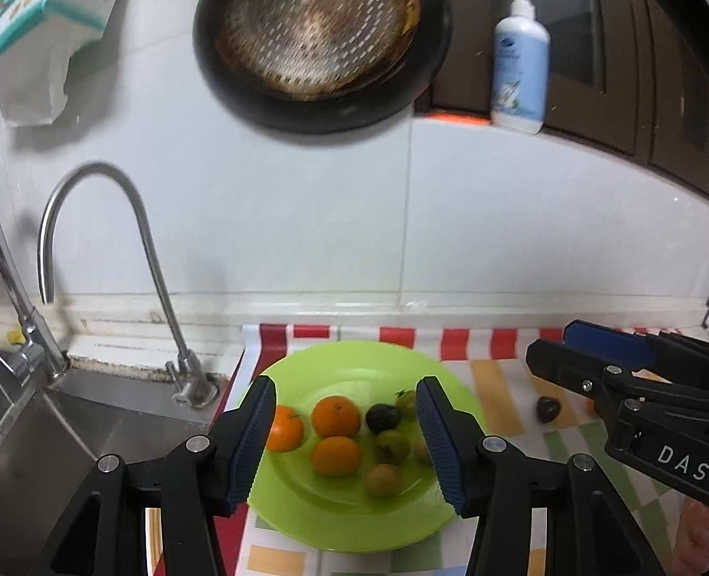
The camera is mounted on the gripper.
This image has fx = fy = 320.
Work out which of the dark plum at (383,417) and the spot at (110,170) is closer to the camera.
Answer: The spot at (110,170)
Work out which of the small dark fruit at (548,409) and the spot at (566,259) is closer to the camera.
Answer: The small dark fruit at (548,409)
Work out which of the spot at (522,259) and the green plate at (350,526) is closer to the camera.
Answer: The green plate at (350,526)
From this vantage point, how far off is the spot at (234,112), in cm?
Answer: 25.1 cm
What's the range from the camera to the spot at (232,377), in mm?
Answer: 318 mm
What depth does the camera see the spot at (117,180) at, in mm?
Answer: 168 mm
